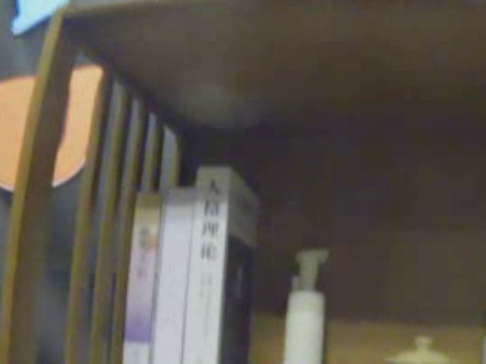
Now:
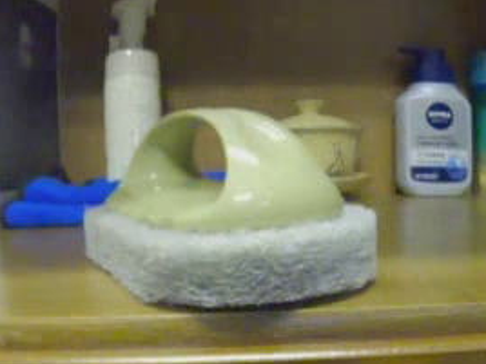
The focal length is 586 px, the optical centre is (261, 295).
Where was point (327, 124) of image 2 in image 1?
[432, 360]
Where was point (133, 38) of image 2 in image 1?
[309, 282]
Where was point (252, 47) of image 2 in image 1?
[392, 290]
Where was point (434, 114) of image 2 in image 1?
out of view
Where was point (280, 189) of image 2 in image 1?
out of view
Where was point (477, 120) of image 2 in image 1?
out of view
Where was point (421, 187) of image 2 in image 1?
out of view
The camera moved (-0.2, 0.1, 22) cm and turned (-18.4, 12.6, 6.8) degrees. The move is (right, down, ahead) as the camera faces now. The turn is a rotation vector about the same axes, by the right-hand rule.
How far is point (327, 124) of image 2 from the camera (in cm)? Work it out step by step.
Same point in image 1: (432, 360)
Lens distortion: too large to triangulate
Estimated depth ~ 39.9 cm
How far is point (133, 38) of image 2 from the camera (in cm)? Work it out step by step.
Same point in image 1: (309, 282)
Lens distortion: too large to triangulate
Estimated depth ~ 42.2 cm
